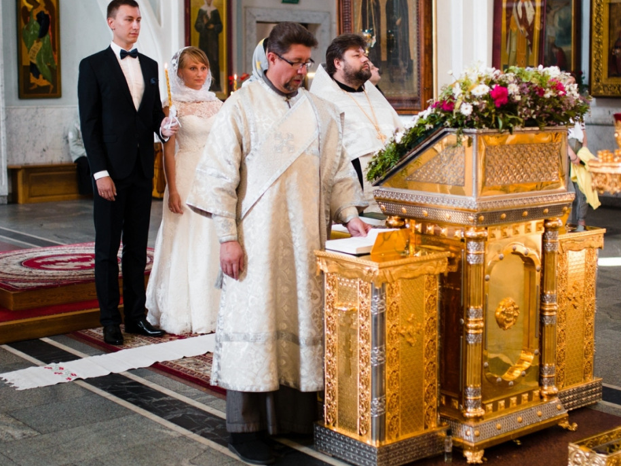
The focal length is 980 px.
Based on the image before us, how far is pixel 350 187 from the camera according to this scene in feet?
13.3

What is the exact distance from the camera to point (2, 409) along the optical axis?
4539 mm

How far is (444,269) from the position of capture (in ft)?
12.4

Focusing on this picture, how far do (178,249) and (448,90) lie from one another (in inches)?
95.6

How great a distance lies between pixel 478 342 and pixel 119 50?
2752 millimetres

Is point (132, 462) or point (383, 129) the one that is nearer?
point (132, 462)

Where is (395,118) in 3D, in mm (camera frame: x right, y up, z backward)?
(492, 663, -5640)

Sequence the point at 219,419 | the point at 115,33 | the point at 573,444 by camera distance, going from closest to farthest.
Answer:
the point at 573,444
the point at 219,419
the point at 115,33

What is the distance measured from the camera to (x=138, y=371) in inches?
202

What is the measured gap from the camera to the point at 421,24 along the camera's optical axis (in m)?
7.61

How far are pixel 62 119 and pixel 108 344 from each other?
307 inches

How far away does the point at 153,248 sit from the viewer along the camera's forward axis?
8565 millimetres

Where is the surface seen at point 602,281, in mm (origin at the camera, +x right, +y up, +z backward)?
(2215, -370, -7330)

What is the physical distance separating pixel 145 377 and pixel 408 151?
6.27 feet

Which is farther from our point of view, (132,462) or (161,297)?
(161,297)

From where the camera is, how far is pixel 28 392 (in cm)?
479

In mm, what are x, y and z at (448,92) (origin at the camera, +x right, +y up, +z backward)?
(544, 551, -3811)

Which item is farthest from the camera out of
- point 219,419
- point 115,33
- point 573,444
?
point 115,33

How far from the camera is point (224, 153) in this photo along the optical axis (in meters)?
3.80

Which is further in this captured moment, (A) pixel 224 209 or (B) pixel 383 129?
(B) pixel 383 129

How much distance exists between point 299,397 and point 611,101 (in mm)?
9472

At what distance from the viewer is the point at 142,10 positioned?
12.4 meters

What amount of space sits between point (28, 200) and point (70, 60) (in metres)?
1.87
